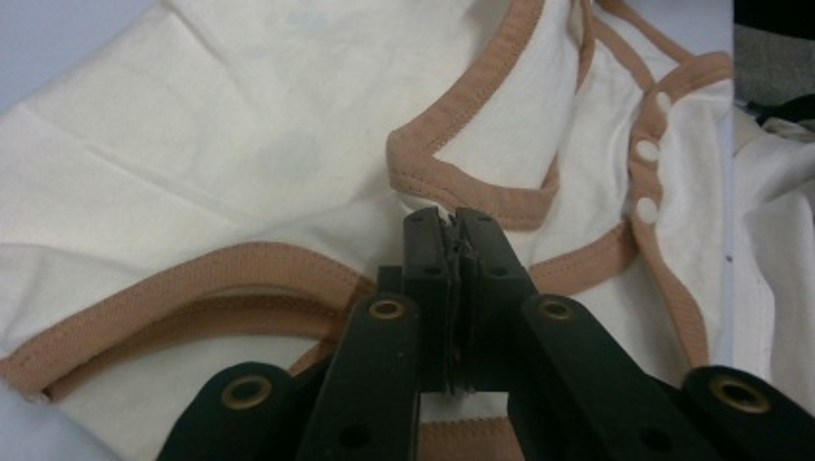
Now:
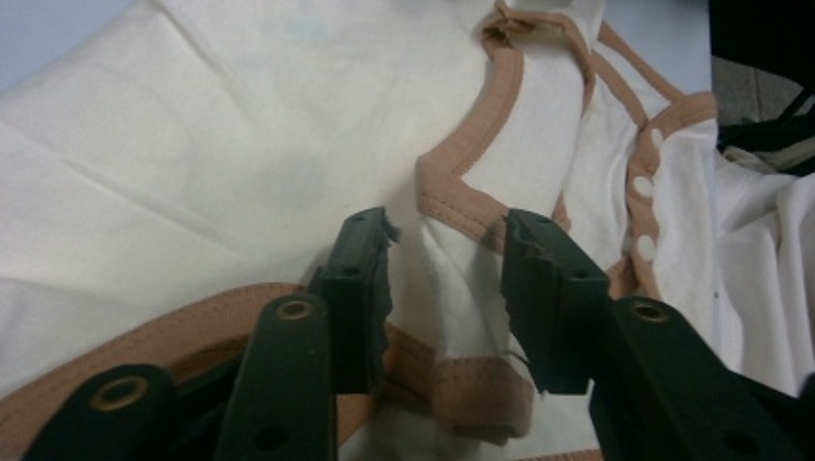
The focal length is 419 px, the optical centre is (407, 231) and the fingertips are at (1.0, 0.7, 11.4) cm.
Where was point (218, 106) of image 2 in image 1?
[222, 93]
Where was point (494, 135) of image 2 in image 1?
[476, 110]
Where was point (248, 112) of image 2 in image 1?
[251, 97]
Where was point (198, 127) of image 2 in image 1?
[205, 112]
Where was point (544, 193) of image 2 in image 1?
[532, 161]
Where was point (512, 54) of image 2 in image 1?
[505, 30]
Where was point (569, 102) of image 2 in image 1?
[562, 74]
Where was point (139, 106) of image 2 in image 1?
[151, 96]
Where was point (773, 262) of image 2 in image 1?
[810, 230]
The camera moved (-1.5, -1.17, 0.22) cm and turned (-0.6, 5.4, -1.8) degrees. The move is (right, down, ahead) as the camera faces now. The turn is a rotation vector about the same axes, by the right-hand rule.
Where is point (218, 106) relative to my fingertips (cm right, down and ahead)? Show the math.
In image 1: (222, 93)
Lens distortion: small
With the camera's turn undone = (222, 93) rotated by (0.6, -5.4, 1.8) degrees = (177, 75)
Disparity in x = 177 − 218 = -41 px
Pixels from centre = 177 − 407 = -230 px
Depth = (focal length × move right − pixels from centre × move ahead) ÷ disparity = (419 × (-1.5) − (-230) × 0.22) ÷ (-41) = (-628.5 − (-50.6)) ÷ (-41) = -577.9 ÷ (-41) = 14.1 cm
Right of the camera = (x − centre x) × depth ÷ focal length = (218 − 407) × 14.1 ÷ 419 = -6.4 cm
Down from the camera = (y − centre y) × depth ÷ focal length = (106 − 231) × 14.1 ÷ 419 = -4.2 cm
From the fingertips = (right, down, depth) − fingertips = (-6.4, -4.2, 14.1) − (1.0, 0.7, 11.4) = (-7.4, -4.9, 2.7) cm
Would closing now pinch that exact spot? no
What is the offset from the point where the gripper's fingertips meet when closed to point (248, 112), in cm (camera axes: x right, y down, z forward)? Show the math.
In image 1: (251, 97)
Lens distortion: small
With the camera's turn undone = (251, 97) rotated by (0.6, -5.4, 1.8) degrees = (208, 81)
Disparity in x = 208 − 248 = -40 px
Pixels from centre = 208 − 407 = -199 px
Depth = (focal length × move right − pixels from centre × move ahead) ÷ disparity = (419 × (-1.5) − (-199) × 0.22) ÷ (-40) = (-628.5 − (-43.78)) ÷ (-40) = -584.72 ÷ (-40) = 14.6 cm
Right of the camera = (x − centre x) × depth ÷ focal length = (248 − 407) × 14.6 ÷ 419 = -5.5 cm
Down from the camera = (y − centre y) × depth ÷ focal length = (112 − 231) × 14.6 ÷ 419 = -4.1 cm
From the fingertips = (right, down, depth) − fingertips = (-5.5, -4.1, 14.6) − (1.0, 0.7, 11.4) = (-6.5, -4.8, 3.2) cm
Would closing now pinch that exact spot? no
